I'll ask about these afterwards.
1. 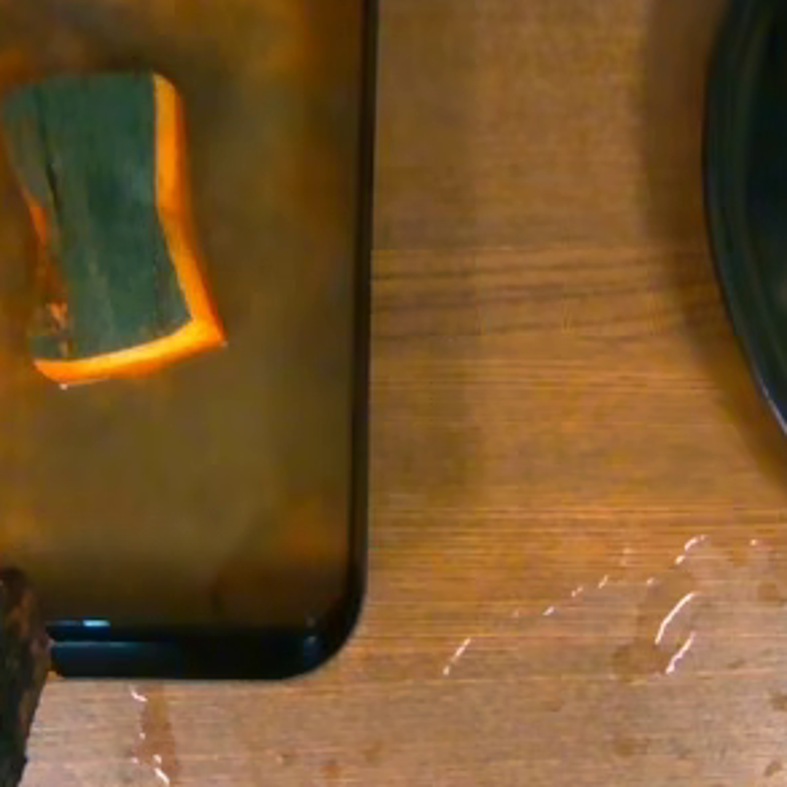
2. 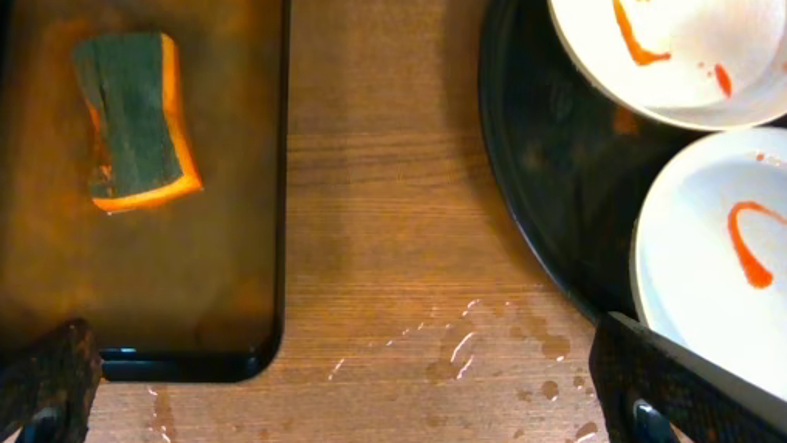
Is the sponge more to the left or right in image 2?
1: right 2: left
2

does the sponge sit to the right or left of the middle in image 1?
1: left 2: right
1

